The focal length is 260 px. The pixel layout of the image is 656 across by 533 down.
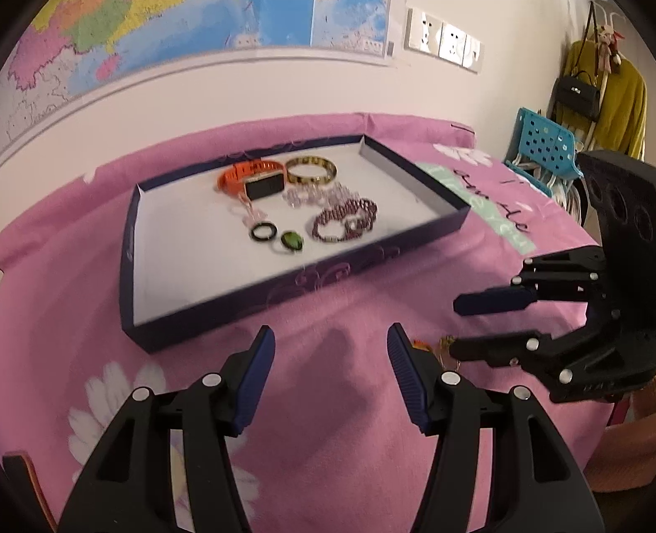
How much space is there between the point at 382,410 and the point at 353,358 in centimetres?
3.5

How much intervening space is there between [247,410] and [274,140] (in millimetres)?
337

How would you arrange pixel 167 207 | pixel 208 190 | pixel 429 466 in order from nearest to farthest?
pixel 429 466 < pixel 167 207 < pixel 208 190

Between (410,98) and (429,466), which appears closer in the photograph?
(429,466)

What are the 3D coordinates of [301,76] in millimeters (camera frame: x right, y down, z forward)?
(-39, -271, 290)

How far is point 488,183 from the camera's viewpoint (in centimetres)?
33.4

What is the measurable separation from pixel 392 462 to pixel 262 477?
0.219 ft

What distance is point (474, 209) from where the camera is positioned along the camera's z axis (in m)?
0.272

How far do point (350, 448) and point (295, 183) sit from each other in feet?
0.795

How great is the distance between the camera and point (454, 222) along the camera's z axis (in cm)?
21.6

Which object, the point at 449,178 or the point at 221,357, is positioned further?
the point at 449,178

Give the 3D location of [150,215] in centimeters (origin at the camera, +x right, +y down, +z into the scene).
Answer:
(-18.1, -5.2, 21.1)

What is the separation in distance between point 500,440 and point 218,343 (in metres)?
0.150

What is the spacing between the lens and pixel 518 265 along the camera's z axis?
0.692 feet

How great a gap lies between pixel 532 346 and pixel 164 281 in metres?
0.238

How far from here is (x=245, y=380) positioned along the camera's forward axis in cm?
8.0

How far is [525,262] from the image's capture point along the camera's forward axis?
0.485 feet

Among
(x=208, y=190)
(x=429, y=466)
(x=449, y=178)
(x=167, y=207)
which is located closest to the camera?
(x=429, y=466)

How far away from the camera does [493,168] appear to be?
39.0cm

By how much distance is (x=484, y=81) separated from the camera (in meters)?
0.420

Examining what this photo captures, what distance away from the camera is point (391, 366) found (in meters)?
0.141

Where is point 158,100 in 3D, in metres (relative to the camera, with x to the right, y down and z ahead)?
(-0.215, -0.209, 0.218)
